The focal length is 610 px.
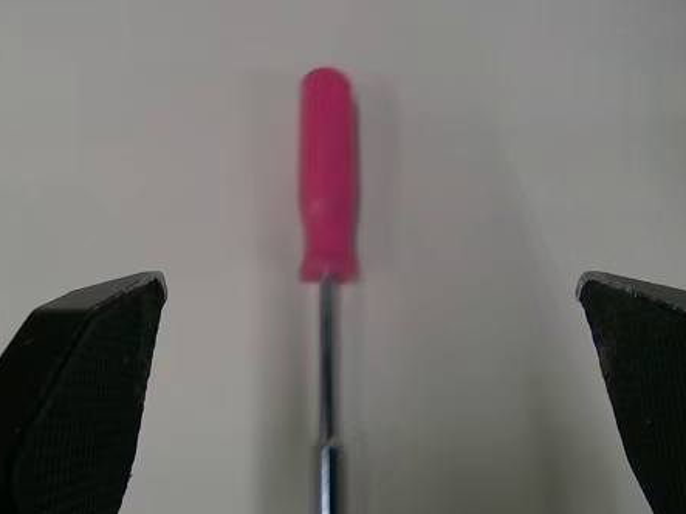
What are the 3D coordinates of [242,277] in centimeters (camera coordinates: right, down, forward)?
(-3.4, 0.7, 20.8)

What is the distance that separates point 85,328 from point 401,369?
0.14 meters

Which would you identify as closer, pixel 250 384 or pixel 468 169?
pixel 250 384

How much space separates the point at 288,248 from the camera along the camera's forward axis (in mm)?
217

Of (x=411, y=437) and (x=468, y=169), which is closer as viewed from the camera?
(x=411, y=437)

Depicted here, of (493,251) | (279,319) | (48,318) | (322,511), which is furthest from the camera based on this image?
(493,251)

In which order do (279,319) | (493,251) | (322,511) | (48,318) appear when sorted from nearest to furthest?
(48,318) → (322,511) → (279,319) → (493,251)

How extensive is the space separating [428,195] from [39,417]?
0.20 metres

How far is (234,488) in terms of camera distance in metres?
0.17

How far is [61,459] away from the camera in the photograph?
64 mm

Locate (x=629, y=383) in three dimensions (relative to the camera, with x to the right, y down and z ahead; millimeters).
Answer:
(41, 18, 88)

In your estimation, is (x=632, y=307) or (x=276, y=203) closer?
(x=632, y=307)

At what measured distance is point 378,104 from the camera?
0.26 m

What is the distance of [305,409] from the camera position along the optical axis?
19.1cm

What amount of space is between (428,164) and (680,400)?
181mm

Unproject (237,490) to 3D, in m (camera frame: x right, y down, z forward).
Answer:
(-0.030, 0.067, 0.175)

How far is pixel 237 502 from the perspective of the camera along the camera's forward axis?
174mm

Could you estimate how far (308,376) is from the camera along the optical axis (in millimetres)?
196

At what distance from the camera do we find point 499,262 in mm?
231

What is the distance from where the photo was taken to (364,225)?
0.23 metres

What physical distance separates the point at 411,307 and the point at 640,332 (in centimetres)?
13.1

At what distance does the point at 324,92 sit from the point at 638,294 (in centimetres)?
17.2
